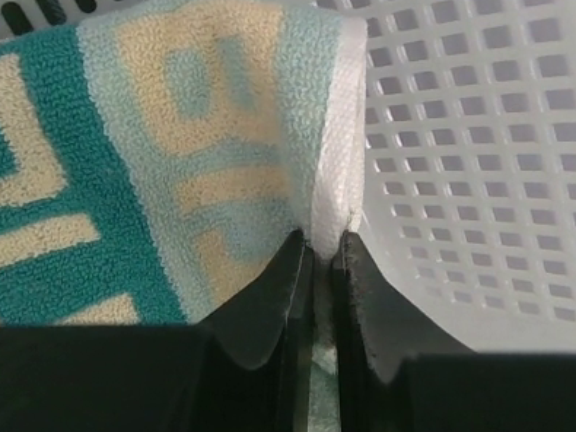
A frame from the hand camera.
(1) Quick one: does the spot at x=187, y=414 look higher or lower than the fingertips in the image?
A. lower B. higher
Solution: A.
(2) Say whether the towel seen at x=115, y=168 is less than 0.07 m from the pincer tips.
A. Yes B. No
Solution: A.
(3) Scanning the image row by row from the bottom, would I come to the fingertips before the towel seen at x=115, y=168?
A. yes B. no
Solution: A.
